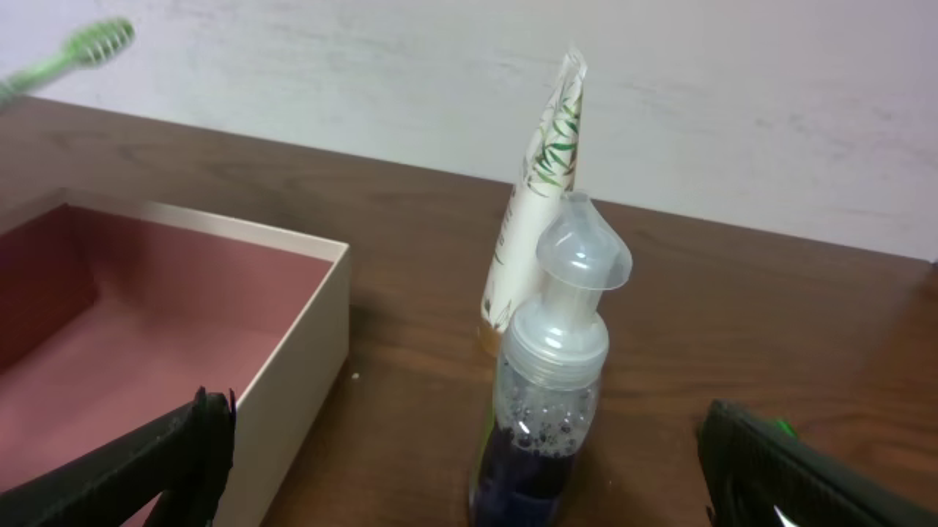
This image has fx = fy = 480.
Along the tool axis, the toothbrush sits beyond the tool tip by 15.5 centimeters.
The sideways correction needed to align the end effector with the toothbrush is 16.3 centimeters to the left.
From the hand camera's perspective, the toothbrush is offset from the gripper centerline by 7.3 centimeters up.
